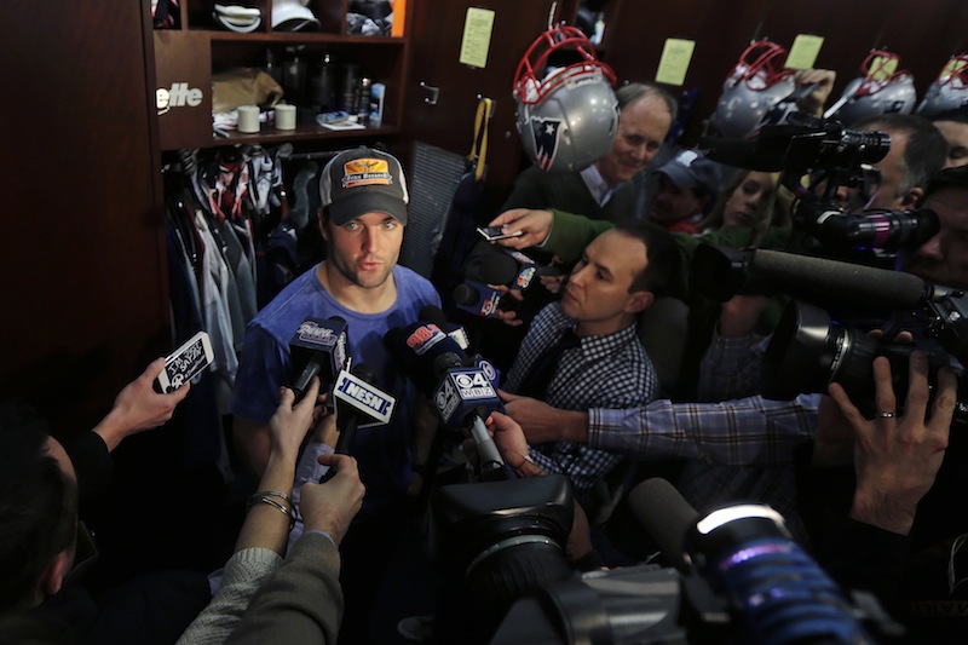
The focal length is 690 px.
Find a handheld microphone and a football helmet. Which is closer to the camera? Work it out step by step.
Handheld microphone: pixel (451, 387), depth ~ 82.7 cm
Football helmet: pixel (565, 102), depth ~ 132.1 cm
Depths: 82.7 < 132.1
Answer: handheld microphone
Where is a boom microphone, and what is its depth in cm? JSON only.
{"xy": [801, 277], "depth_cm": 82.2}
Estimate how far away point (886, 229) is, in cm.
87.1
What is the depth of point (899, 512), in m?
0.738
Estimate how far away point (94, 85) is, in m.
1.085
